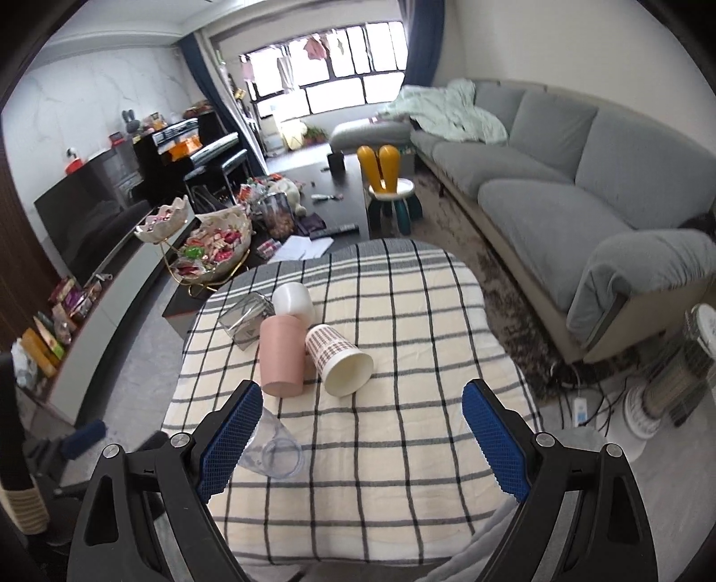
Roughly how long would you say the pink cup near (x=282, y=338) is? 11.9 cm
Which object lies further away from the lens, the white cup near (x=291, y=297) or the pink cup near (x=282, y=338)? The white cup
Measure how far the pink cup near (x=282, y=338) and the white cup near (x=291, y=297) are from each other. 8.3 cm
